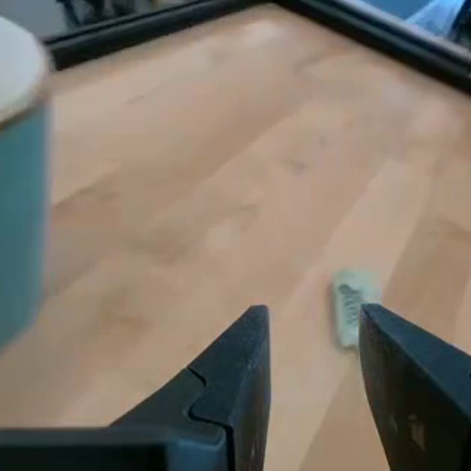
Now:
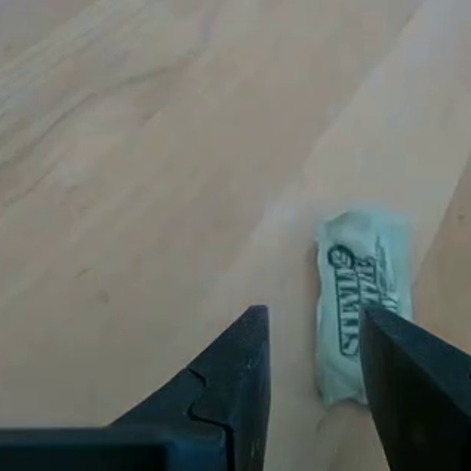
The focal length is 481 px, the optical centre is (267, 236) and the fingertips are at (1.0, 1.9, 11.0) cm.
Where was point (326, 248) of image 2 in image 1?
[338, 285]
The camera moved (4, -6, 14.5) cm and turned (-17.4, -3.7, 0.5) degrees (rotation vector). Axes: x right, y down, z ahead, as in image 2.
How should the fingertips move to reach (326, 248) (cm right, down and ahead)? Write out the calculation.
In image 1: (338, 285)
Lens distortion: small
Corrected for the turn = (338, 285) rotated by (17.4, 3.7, -0.5) degrees = (371, 136)
Shift in y = 136 - 248 = -112 px
Pixels from centre = 136 - 236 = -100 px
Depth = (focal length * move down - pixels from centre * move ahead) / shift = (481 * (-6) - (-100) * 14.5) / (-112) = (-2886 - (-1450)) / (-112) = -1436 / (-112) = 12.8 cm
Right of the camera = (x - centre x) * depth / focal length = (326 - 267) * 12.8 / 481 = 1.6 cm
Down from the camera = (y - centre y) * depth / focal length = (248 - 236) * 12.8 / 481 = 0.3 cm
From the fingertips = (right, down, depth) - fingertips = (1.6, 0.3, 12.8) - (1.0, 1.9, 11.0) = (0.6, -1.6, 1.8) cm
Is that point where the fingertips would close? no
